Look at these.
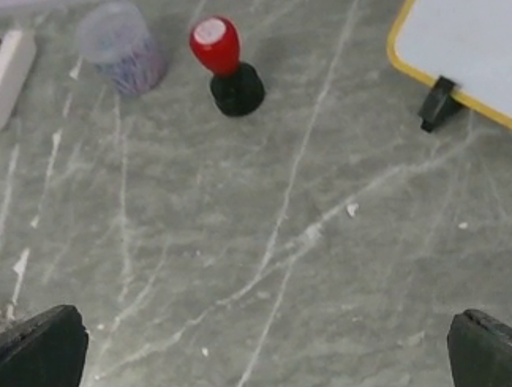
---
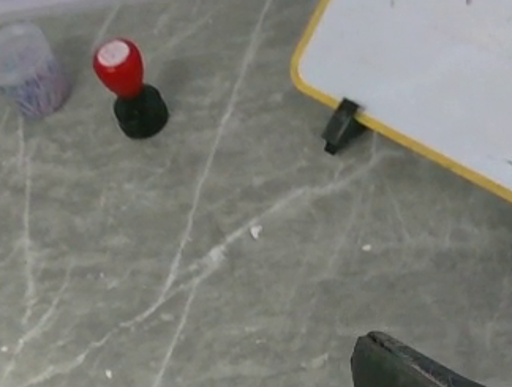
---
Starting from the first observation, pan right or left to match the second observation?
right
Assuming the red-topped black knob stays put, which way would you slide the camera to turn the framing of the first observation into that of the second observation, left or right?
right
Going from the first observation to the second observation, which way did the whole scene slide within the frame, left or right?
left
